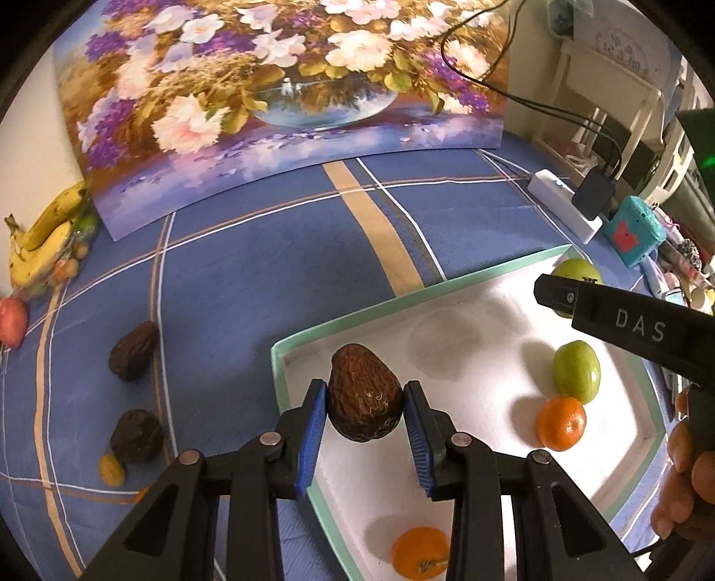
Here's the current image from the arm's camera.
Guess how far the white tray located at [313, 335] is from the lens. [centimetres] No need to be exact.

I'd say 17 centimetres.

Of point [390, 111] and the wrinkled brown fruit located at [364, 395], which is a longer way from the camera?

It's point [390, 111].

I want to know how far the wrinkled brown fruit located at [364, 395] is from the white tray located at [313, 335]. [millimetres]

About 70 millimetres, straight-line.

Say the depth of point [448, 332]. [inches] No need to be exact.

Close to 8 inches.

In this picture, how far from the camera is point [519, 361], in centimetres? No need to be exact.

Around 19 centimetres.

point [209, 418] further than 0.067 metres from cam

yep

